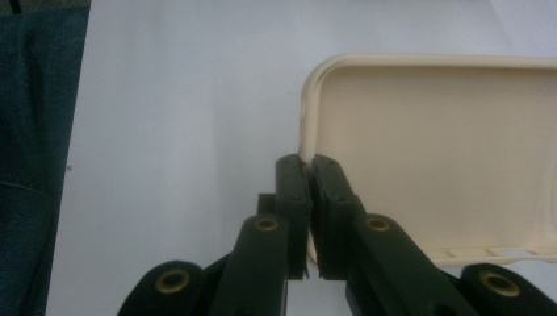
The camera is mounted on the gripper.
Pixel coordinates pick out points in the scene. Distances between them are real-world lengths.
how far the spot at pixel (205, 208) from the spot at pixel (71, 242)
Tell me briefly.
Around 7 centimetres, point to point.
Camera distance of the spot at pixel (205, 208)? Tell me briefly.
Roughly 18 centimetres from the viewpoint.
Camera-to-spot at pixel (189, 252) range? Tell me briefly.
I'd estimate 17 centimetres.
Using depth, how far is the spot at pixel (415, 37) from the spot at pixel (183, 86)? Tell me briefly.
About 21 centimetres.
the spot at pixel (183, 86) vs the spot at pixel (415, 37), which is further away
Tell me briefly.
The spot at pixel (415, 37), it's more distant.
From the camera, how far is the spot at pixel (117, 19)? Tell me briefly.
About 21 centimetres from the camera.
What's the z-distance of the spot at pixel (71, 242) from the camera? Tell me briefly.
I'd say 16 centimetres.
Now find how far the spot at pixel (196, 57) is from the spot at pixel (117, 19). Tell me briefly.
The distance is about 7 centimetres.
